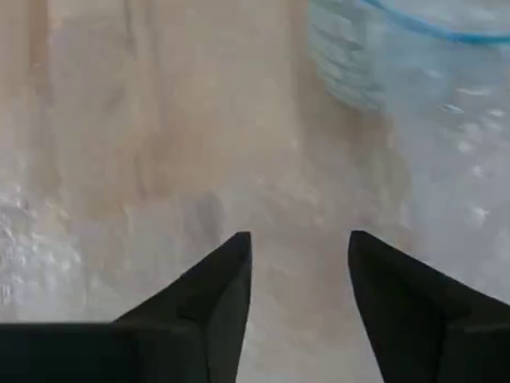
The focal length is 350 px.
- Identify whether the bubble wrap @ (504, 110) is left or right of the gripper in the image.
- Right
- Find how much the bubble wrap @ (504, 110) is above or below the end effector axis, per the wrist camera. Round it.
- 0.03 meters up
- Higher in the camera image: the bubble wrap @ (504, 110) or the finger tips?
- The bubble wrap @ (504, 110)
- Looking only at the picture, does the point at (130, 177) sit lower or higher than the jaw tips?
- Higher
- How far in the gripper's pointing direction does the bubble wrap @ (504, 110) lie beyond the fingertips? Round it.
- 0.09 meters
